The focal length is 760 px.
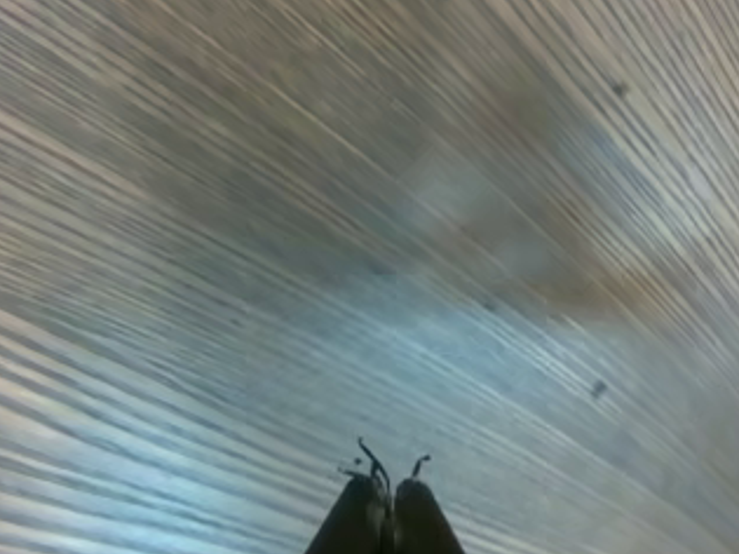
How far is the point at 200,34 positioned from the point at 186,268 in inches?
2.15

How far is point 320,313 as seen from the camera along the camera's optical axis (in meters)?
0.20

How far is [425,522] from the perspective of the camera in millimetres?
81

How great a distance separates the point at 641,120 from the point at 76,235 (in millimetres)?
150

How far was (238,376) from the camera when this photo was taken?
0.662 feet

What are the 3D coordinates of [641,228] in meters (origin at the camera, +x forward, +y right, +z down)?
(0.233, 0.085, -0.015)

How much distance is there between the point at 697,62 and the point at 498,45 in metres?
0.07

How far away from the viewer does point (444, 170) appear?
7.54 inches

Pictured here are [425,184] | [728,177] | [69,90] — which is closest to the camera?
[69,90]

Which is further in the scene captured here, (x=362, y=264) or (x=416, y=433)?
(x=416, y=433)

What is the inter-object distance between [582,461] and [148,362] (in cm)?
17.8

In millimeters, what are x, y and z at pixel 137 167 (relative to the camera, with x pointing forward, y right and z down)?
(160, -48, -23)

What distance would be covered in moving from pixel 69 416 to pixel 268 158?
0.08 m

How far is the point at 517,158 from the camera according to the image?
0.20 m

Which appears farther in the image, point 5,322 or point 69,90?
point 5,322

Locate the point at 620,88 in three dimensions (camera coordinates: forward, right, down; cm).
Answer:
(19.9, 6.7, -5.1)

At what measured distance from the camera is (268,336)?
198 millimetres

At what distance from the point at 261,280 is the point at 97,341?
4.0cm

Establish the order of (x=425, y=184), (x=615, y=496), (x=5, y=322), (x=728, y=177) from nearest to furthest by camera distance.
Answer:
(x=5, y=322)
(x=425, y=184)
(x=728, y=177)
(x=615, y=496)

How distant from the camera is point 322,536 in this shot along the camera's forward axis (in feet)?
0.25

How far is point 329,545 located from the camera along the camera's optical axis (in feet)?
0.25

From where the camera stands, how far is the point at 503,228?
8.26 inches

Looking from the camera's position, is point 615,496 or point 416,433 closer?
point 416,433
